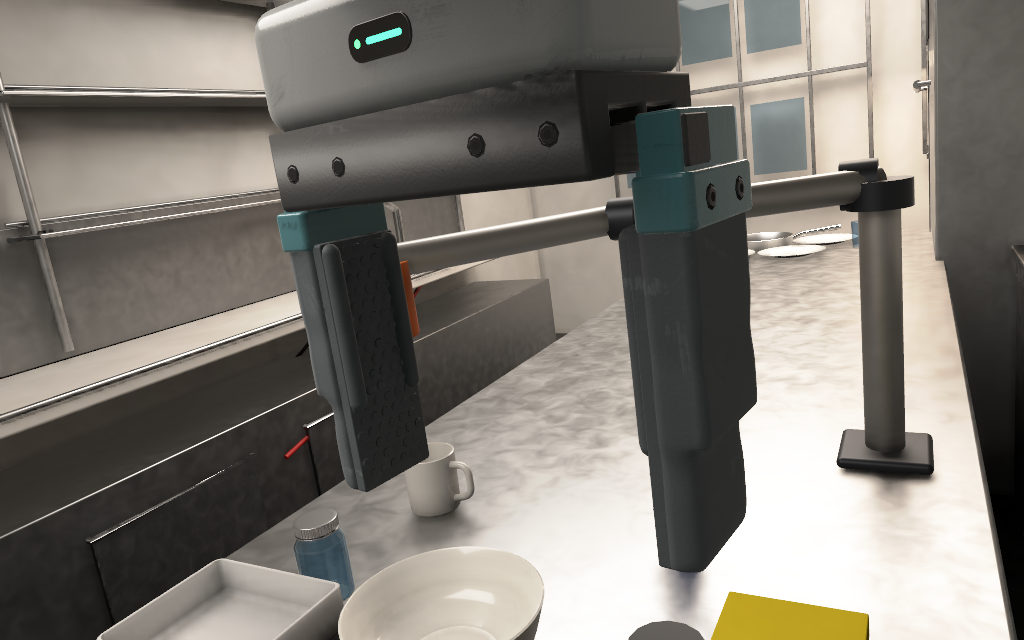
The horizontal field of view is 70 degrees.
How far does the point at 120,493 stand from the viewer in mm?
2096

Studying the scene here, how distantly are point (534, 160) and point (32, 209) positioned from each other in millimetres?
2748

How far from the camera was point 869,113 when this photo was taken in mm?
4338

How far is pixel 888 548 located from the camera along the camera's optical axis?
35.29 inches

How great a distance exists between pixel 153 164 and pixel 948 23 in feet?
9.330

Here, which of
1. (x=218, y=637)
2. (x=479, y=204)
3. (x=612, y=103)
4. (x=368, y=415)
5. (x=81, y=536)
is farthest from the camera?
(x=479, y=204)

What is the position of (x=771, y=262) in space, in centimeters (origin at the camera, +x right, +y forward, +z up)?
(101.4, 286.2, 22.5)

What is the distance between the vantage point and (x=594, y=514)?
1077mm

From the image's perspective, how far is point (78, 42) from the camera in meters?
2.603

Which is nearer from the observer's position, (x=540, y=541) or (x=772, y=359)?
(x=540, y=541)

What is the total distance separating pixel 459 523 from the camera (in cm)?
110.5

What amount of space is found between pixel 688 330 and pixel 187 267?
3109 mm

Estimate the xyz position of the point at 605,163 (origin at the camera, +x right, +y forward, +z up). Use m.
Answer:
(0.018, 0.138, 0.030)

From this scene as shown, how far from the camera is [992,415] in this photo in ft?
8.281

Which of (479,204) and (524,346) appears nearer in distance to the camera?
(524,346)

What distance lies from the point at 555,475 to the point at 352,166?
110.0 cm

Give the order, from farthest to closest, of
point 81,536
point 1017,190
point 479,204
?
point 479,204, point 1017,190, point 81,536

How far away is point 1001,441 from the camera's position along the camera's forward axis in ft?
8.304

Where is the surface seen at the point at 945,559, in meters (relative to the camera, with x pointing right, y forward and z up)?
(0.509, 0.860, -0.281)

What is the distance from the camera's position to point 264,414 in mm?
2561

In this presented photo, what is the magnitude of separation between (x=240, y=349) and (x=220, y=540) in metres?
0.623

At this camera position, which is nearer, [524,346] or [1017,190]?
[1017,190]

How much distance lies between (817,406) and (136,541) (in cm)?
188.3
